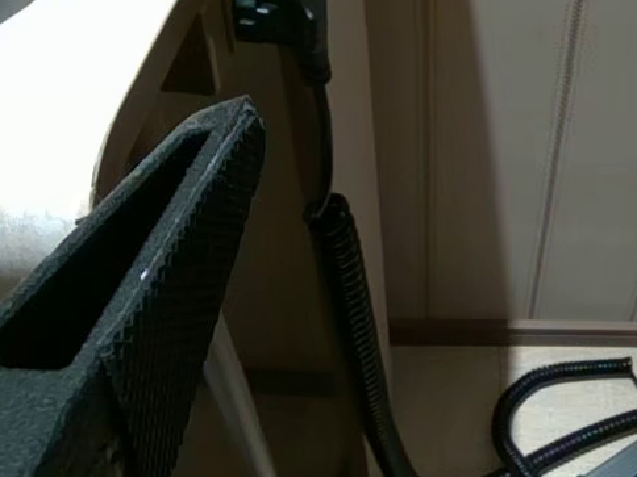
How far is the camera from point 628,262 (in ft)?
3.30

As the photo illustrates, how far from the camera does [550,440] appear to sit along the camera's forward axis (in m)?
1.09

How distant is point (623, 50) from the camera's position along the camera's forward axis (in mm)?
735

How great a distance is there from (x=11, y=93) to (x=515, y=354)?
0.95 m

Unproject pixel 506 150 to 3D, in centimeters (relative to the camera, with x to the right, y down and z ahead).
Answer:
(19.2, -9.1, 86.2)

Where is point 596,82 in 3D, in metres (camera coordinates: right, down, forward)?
(0.261, -0.148, 0.770)

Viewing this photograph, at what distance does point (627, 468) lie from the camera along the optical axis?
1.01m

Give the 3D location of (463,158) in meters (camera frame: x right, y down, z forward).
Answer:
(0.148, -0.083, 0.867)

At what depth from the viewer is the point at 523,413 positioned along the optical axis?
111.2 centimetres

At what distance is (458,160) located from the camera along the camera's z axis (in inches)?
34.22

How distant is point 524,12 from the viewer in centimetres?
71.5

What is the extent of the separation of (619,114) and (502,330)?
42.8cm

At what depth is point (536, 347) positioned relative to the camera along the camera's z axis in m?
1.15

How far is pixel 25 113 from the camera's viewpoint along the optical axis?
0.29 m

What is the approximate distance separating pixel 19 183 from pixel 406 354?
92.6cm

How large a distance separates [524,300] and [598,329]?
120 mm
